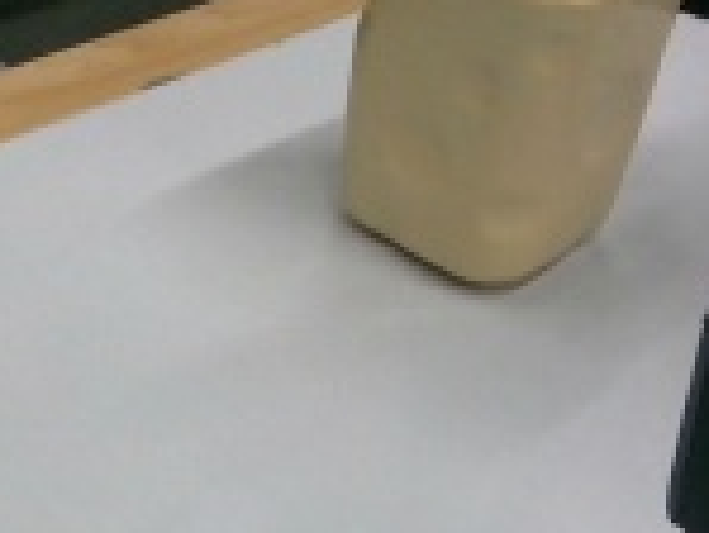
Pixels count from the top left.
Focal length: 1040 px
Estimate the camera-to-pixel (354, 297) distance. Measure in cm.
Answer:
37.3
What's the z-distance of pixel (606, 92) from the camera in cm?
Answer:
35.1
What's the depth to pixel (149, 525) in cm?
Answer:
27.6
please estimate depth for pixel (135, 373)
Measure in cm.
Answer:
32.5
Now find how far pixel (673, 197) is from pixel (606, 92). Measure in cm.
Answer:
11.9
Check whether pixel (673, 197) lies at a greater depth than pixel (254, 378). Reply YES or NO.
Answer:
YES
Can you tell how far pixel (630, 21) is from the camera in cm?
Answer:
34.0
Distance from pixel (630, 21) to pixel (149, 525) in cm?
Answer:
20.9
